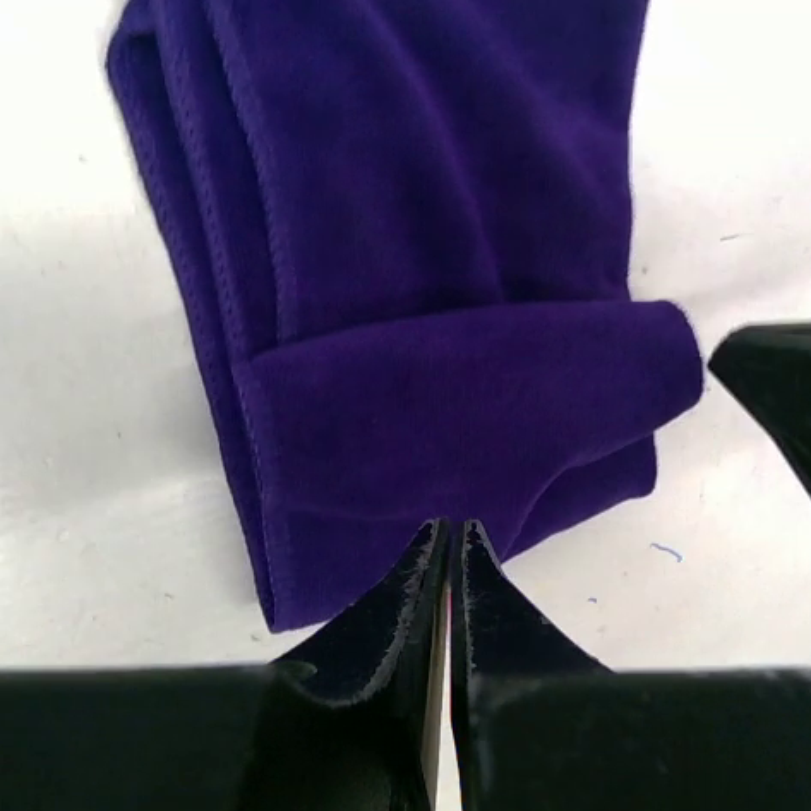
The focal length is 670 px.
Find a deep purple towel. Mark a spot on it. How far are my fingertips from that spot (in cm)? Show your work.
Where the fingertips would meet: pixel (454, 527), depth ≈ 14.8 cm
Deep purple towel: pixel (386, 180), depth ≈ 19.2 cm
Ahead = object depth − fingertip depth = 19.2 − 14.8 = 4.4 cm
Right of the fingertips ≈ -2.2 cm
Down from the fingertips ≈ -9.2 cm
Total distance = √(ahead² + right² + down²) = √(4.4² + (-2.2)² + (-9.2)²) = 10.4 cm
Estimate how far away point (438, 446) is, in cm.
19.3
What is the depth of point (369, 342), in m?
0.19
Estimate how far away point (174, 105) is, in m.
0.17
